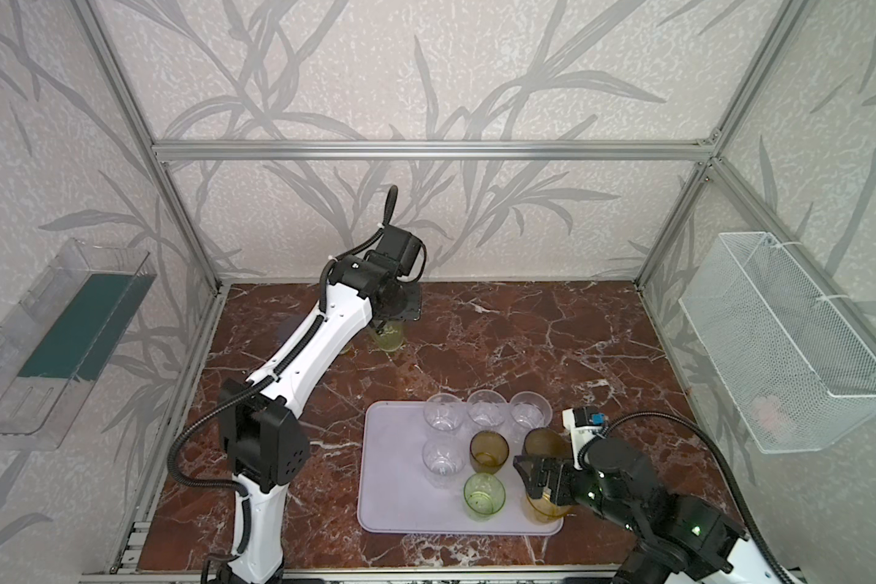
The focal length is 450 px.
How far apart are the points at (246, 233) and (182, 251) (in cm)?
16.2
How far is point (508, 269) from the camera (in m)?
1.263
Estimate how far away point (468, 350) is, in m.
1.096
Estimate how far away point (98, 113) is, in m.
0.833
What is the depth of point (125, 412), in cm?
91.3
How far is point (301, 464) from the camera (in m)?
0.567
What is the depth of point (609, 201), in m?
1.105
